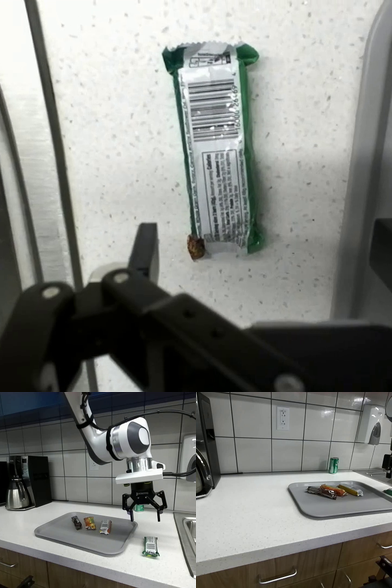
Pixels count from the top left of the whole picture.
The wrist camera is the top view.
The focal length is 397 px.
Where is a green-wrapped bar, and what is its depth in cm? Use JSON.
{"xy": [217, 152], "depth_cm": 22.1}
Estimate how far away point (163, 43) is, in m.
0.233
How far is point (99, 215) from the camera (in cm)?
26.9
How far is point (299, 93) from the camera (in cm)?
23.0
